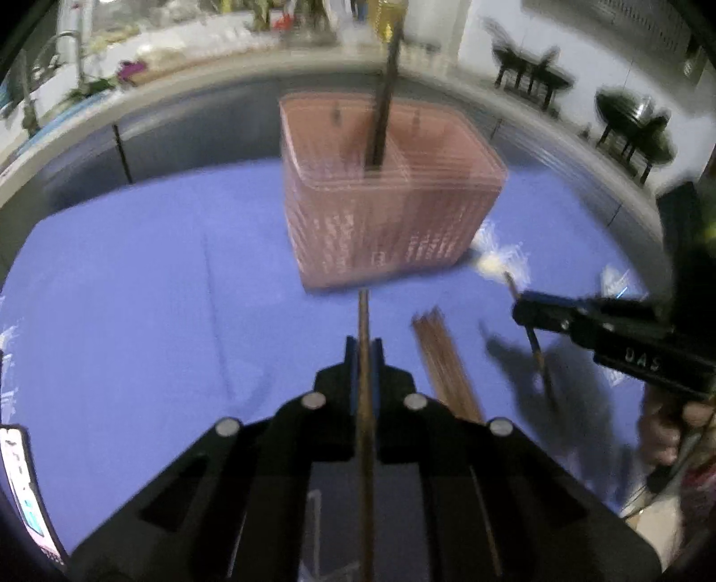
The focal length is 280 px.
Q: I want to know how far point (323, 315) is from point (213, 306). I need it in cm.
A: 8.8
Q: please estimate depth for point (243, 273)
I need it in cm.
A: 21.6
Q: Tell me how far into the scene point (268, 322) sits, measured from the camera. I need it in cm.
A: 19.5
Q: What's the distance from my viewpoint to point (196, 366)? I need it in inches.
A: 6.4
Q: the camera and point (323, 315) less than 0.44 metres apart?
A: Yes.
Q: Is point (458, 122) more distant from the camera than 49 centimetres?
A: No.
